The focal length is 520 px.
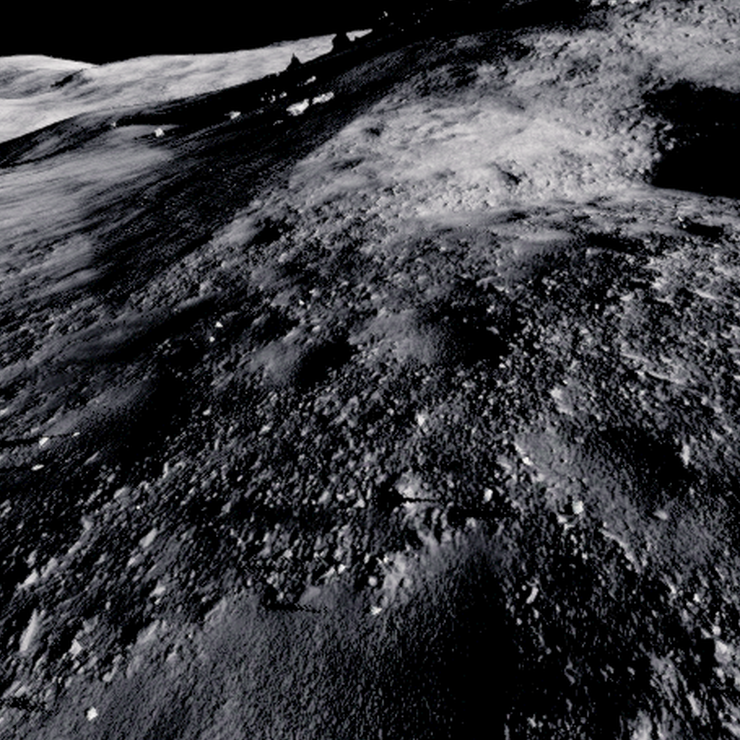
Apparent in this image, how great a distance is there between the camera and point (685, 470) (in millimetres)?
2258

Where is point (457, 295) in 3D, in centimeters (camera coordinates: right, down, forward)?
(69, -61, 421)

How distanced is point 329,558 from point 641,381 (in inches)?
73.2

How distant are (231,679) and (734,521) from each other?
1.86 metres

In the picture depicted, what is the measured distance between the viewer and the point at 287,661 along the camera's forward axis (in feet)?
5.93

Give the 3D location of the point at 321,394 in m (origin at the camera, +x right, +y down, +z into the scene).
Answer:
(-0.31, 0.14, 3.25)

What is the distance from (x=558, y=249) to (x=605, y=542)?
330cm

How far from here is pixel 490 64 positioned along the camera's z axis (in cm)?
1707

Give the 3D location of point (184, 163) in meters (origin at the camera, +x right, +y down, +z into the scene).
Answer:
(-5.58, -6.21, 14.86)

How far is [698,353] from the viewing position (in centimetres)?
297

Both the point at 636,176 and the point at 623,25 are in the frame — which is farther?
the point at 623,25

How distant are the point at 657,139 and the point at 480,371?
34.0 ft

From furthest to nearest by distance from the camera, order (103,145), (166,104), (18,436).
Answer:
(166,104), (103,145), (18,436)

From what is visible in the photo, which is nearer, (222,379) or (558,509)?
(558,509)

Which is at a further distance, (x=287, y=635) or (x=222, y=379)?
(x=222, y=379)

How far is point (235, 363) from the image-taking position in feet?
12.6

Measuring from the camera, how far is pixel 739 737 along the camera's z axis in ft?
4.80

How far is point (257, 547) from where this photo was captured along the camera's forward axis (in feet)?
7.41

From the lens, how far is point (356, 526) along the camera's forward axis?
2.27 meters

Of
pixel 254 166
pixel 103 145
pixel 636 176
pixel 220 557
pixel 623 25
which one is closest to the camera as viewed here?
pixel 220 557

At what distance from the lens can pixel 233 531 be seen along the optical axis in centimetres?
236

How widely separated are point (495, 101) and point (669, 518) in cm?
1392

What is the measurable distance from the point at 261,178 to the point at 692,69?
41.2 feet
